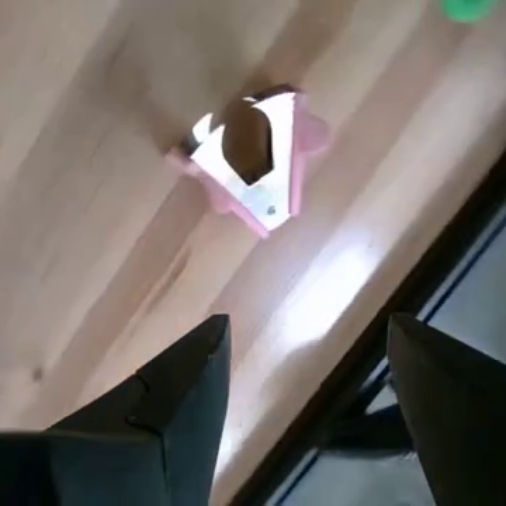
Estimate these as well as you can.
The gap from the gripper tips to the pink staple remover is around 2.7 inches.
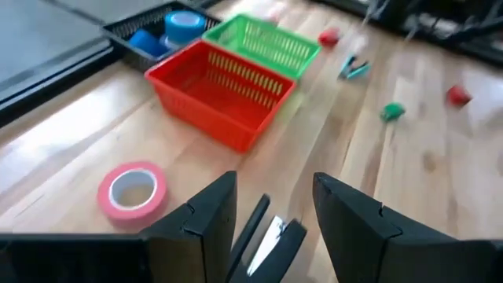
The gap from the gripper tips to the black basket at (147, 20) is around 16.0 inches.
